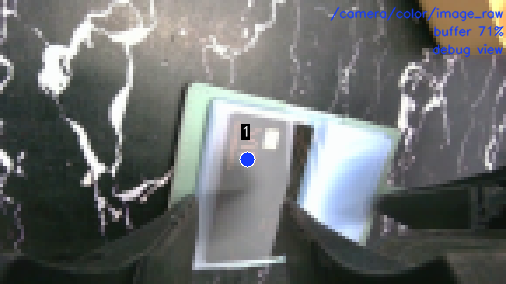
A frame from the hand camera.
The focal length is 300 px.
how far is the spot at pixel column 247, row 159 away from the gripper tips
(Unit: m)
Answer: 0.029 m
